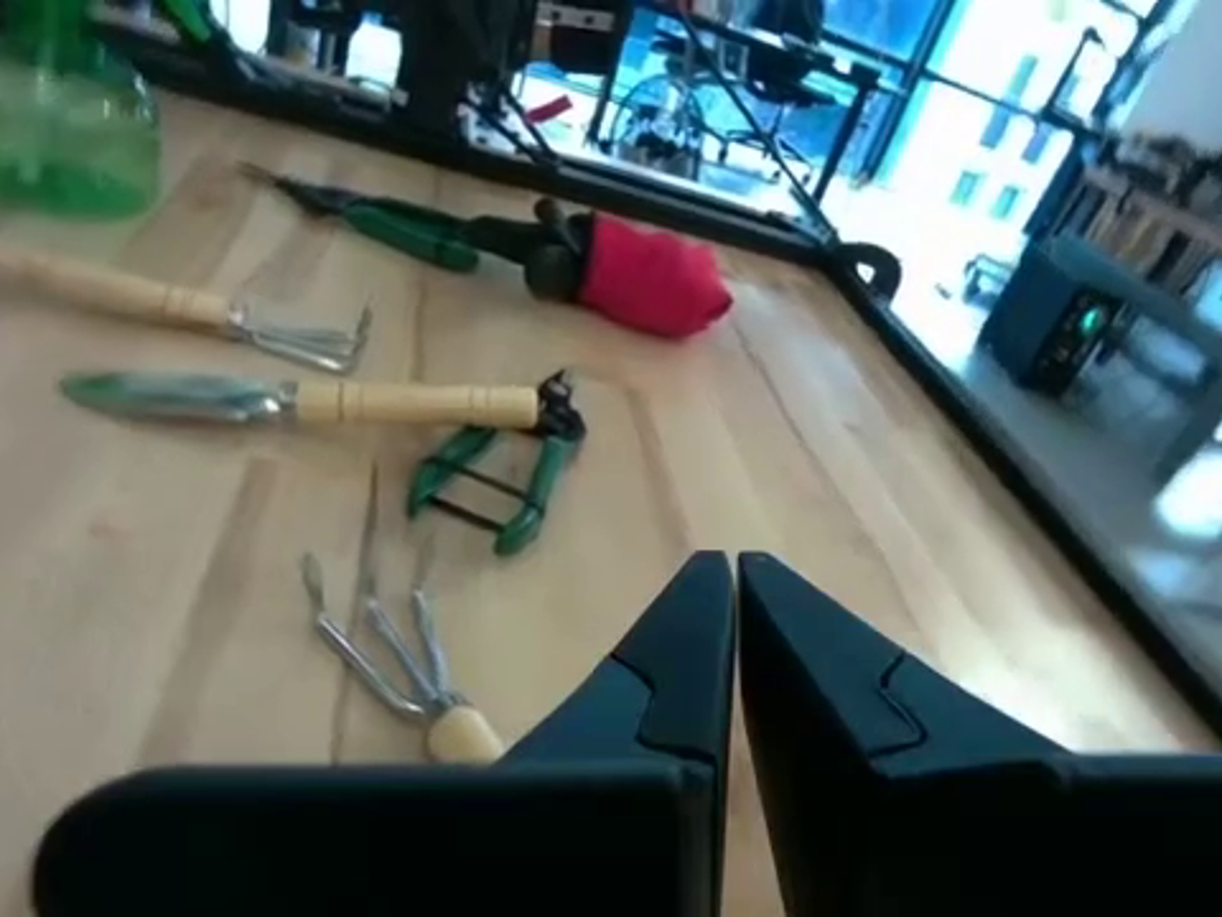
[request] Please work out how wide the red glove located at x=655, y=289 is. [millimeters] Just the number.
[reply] 61
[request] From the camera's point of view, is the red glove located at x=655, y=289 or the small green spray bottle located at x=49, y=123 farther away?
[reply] red glove
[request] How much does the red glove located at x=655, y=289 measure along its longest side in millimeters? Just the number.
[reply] 89
